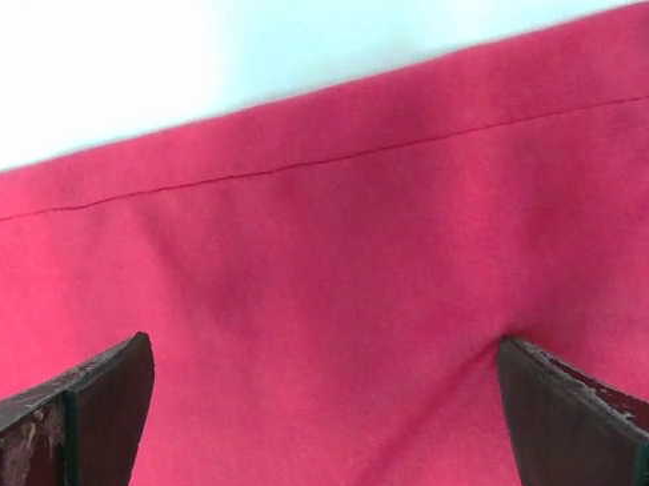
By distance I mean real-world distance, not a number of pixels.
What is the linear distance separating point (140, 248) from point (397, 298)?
78 millimetres

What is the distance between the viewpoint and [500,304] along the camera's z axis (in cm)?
14.6

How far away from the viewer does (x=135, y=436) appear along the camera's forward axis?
0.134m

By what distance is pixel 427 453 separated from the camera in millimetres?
157

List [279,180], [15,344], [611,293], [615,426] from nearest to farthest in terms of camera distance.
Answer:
[615,426] < [611,293] < [279,180] < [15,344]

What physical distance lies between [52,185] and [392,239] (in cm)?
10.5

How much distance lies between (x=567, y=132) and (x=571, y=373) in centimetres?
5.9

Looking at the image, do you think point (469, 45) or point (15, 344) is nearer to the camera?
point (469, 45)

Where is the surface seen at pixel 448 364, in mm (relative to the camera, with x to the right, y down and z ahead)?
(33, 32, 152)

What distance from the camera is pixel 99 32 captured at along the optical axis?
0.167 meters

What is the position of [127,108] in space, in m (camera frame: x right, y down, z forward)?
(-0.056, -0.038, 0.168)

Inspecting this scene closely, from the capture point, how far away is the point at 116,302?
17.7 centimetres

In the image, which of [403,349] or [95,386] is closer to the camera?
[95,386]

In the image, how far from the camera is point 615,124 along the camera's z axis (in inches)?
5.32

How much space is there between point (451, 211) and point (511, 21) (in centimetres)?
4.7

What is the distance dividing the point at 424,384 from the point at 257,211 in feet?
0.217

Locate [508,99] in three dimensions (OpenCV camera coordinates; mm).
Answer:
(45, -35, 141)

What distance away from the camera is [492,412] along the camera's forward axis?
0.151 meters

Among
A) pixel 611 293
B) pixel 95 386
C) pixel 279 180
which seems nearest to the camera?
pixel 95 386

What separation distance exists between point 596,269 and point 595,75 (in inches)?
1.83

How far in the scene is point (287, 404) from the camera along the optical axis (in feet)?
0.541

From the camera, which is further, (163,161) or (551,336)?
(163,161)

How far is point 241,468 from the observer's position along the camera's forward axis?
171 millimetres
